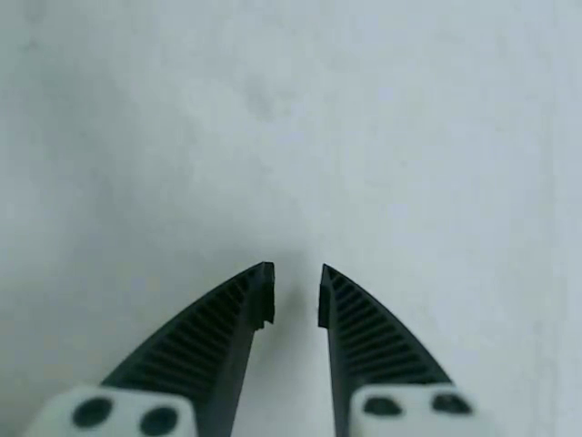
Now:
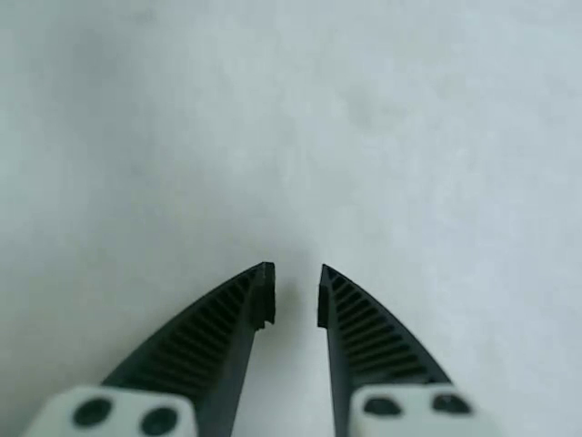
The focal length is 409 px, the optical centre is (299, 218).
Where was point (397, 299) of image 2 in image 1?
hidden
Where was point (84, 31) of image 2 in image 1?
out of view
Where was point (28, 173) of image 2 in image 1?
out of view
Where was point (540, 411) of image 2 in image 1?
[488, 362]
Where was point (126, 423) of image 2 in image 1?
on the gripper
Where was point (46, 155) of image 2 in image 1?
out of view
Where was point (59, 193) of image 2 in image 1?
out of view
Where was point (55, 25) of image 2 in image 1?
out of view
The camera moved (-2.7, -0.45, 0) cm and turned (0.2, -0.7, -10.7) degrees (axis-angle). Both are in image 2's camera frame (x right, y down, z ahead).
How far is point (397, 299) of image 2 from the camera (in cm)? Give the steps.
Same point in image 1: hidden, so can't triangulate
Depth by eye ≈ 14.5 cm
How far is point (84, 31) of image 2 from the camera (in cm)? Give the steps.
Same point in image 1: out of view, so can't triangulate
Depth by eye ≈ 14.3 cm
